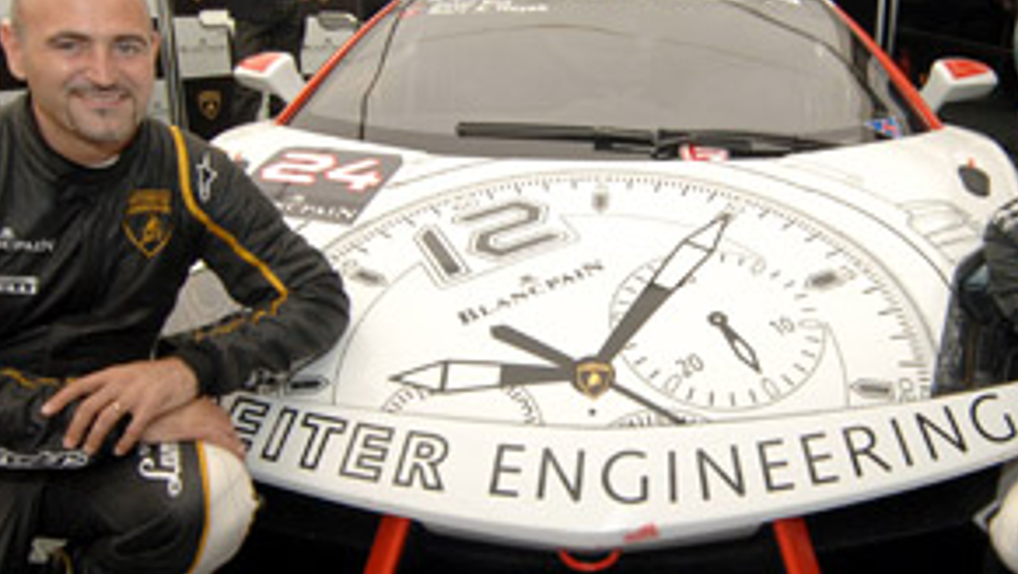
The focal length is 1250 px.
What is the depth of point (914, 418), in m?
2.198
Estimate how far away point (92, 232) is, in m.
2.304
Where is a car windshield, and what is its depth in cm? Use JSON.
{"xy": [606, 68], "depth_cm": 328.4}
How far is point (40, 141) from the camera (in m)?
2.268
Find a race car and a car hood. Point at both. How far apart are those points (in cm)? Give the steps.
Race car: at (624, 309), depth ≈ 238.9 cm
Car hood: at (631, 337), depth ≈ 231.7 cm
Difference in the image plane ≈ 5.6 cm
Depth difference = 238.9 - 231.7 = 7.2 cm
Straight-line distance = sqrt(difference in the image plane^2 + depth difference^2) = sqrt(5.6^2 + 7.2^2) = 9.1 cm
